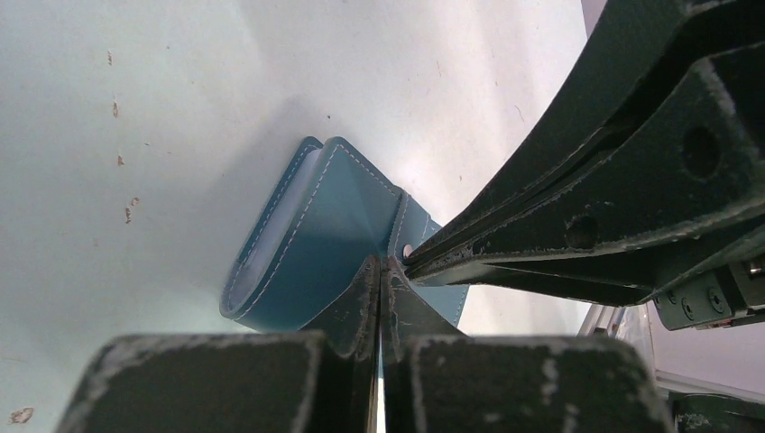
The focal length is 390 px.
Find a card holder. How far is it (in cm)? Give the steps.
Location: (336, 211)
Edges: (246, 326), (380, 173)
Apparent span = √((380 - 246)² + (326 - 173)²) = 203 px
Physical span ≈ 7.3 cm
Depth = focal length × physical span / apparent span = 390 × 7.3 / 203 = 14.0 cm
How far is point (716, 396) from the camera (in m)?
0.298
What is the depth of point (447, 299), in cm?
18.0
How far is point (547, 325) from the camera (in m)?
0.336
